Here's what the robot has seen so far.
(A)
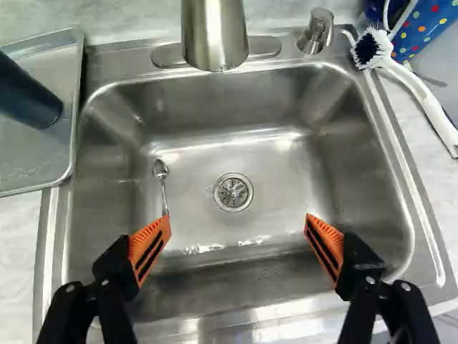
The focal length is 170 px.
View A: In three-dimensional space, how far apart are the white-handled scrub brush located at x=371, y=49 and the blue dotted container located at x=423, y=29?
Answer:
The direct distance between the white-handled scrub brush located at x=371, y=49 and the blue dotted container located at x=423, y=29 works out to 3.3 in.
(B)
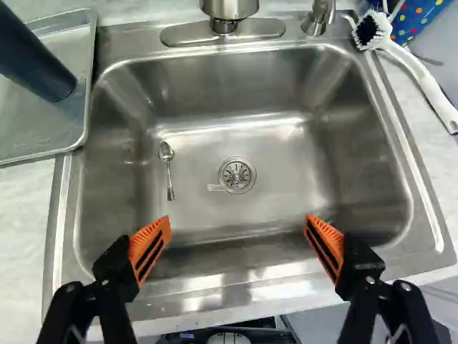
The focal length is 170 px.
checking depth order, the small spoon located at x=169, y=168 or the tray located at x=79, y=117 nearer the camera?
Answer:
From the camera's viewpoint, the closer of the small spoon located at x=169, y=168 and the tray located at x=79, y=117 is the tray.
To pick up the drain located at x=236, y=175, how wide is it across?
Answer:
The width across the drain located at x=236, y=175 works out to 4.4 in.
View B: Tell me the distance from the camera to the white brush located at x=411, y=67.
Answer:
The photo places the white brush located at x=411, y=67 at a depth of 13.0 in.
